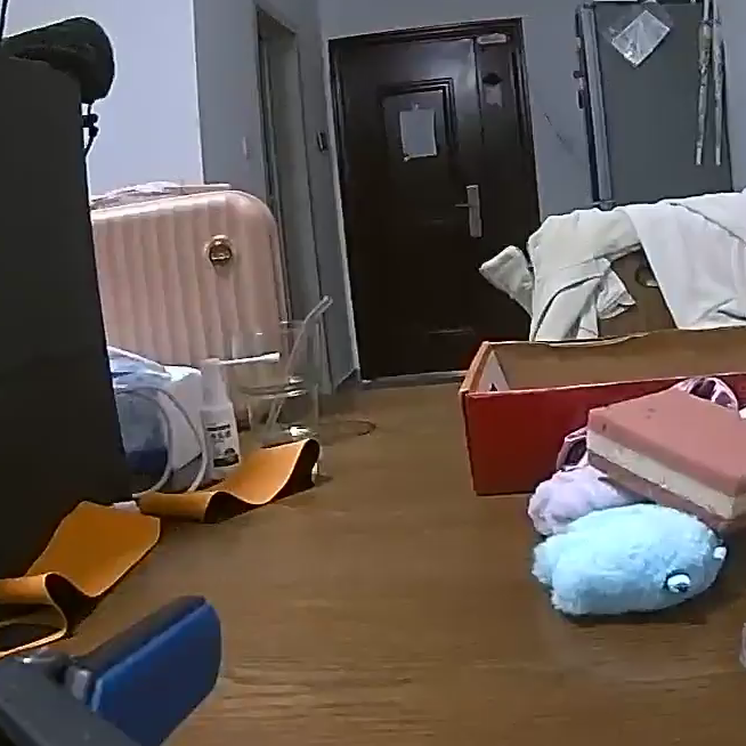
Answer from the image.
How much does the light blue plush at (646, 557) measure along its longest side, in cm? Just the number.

9.1

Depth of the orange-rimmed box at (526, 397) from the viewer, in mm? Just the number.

550

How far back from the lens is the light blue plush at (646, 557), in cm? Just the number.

36.9

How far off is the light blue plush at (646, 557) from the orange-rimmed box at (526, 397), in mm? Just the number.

200

